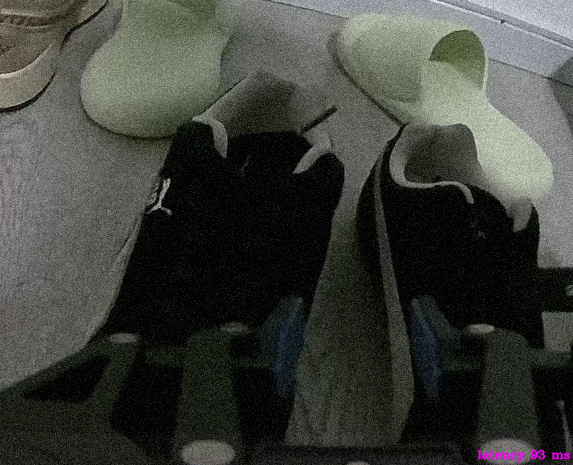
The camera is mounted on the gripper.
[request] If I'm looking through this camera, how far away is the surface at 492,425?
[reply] About 62 millimetres
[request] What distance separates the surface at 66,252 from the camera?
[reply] About 264 millimetres
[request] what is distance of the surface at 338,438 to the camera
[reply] About 228 millimetres
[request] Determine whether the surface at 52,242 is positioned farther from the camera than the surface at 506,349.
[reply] Yes
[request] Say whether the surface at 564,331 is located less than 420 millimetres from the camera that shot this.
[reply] Yes
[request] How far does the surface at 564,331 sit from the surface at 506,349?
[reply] About 256 millimetres
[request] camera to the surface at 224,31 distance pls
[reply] About 411 millimetres
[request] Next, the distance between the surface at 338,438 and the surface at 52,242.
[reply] About 180 millimetres
